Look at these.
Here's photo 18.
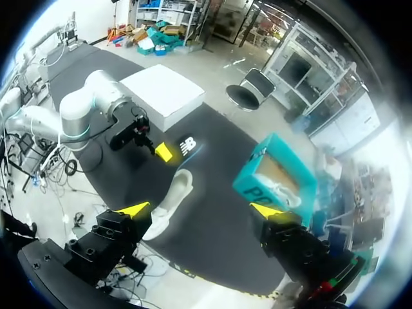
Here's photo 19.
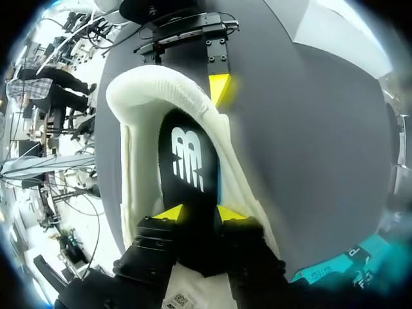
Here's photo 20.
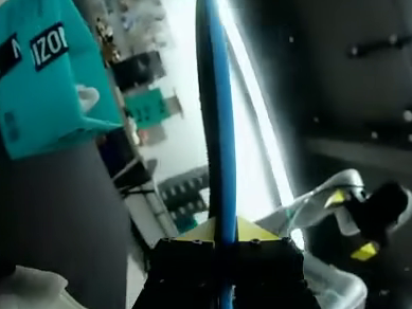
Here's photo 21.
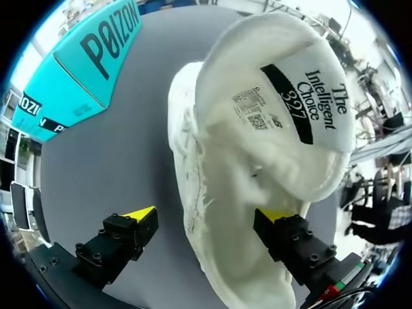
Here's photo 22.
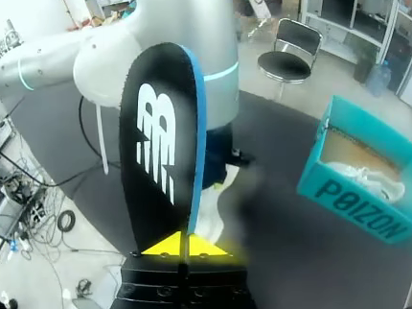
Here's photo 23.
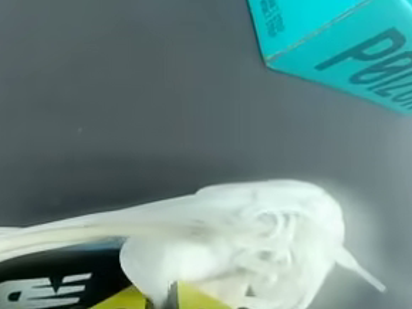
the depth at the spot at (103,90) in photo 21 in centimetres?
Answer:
The depth is 17 cm.
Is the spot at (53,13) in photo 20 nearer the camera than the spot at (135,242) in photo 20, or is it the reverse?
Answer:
I'd say the spot at (53,13) in photo 20.
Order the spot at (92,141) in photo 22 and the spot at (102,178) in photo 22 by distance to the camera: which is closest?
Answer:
The nearer one is the spot at (102,178) in photo 22.
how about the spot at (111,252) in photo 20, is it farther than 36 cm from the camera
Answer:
Yes
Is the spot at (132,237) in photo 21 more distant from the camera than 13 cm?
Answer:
No
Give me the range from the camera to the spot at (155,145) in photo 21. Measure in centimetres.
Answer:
18 cm or so.
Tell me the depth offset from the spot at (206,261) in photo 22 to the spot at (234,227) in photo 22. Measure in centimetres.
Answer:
It's 41 cm deeper.
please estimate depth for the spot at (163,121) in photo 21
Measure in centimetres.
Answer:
Maybe 18 cm.
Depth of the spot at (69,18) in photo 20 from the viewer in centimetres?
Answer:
38 cm or so.
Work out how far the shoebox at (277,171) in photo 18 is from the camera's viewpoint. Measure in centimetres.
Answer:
Looks like 66 cm.
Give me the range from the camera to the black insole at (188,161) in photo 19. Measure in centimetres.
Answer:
About 12 cm.
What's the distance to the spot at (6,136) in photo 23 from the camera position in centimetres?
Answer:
Close to 16 cm.
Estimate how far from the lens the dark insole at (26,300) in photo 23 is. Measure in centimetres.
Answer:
I'd say 11 cm.
